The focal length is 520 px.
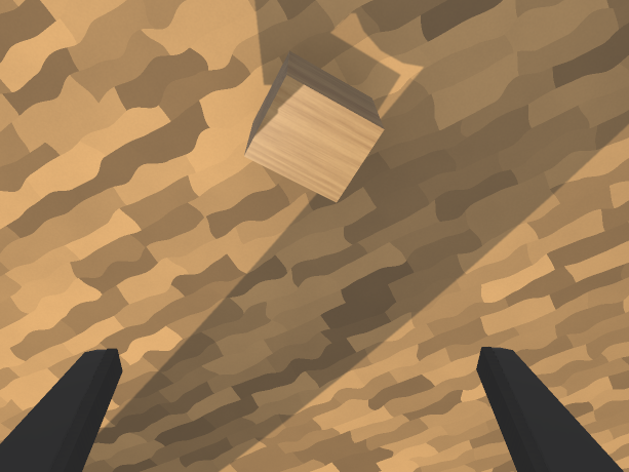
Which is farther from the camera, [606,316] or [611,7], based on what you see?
[606,316]

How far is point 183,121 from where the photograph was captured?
0.194 metres

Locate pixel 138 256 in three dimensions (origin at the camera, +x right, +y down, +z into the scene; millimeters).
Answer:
(-77, 9, 225)

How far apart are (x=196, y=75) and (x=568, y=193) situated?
15.4 cm

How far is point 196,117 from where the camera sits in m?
0.194

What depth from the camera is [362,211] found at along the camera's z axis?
0.215m

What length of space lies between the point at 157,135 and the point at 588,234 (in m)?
0.183

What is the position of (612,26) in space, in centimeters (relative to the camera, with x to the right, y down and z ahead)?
(10.3, -7.2, 17.9)

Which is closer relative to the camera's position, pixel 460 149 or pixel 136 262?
pixel 460 149

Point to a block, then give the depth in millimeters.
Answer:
[313, 128], 161 millimeters

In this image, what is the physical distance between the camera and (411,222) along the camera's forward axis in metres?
0.218

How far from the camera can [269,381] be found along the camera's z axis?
265mm

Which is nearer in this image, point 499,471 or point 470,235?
point 470,235

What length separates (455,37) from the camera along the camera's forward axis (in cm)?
18.0

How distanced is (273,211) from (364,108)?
2.51 inches

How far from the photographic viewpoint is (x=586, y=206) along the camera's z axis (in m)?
0.216

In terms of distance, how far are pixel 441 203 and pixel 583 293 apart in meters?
0.085

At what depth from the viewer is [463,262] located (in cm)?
22.9
